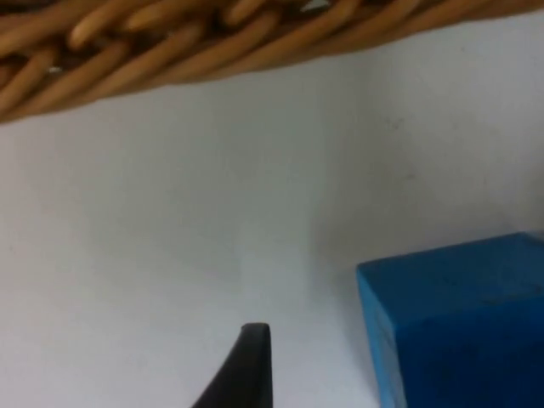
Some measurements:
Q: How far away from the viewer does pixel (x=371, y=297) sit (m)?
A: about 0.127 metres
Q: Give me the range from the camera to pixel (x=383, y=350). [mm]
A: about 124 millimetres
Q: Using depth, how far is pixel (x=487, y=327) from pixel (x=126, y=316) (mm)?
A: about 101 millimetres
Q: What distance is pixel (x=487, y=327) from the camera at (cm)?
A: about 10.3 centimetres
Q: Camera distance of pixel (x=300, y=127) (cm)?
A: about 14.7 centimetres
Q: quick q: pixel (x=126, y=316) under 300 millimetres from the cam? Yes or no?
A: yes
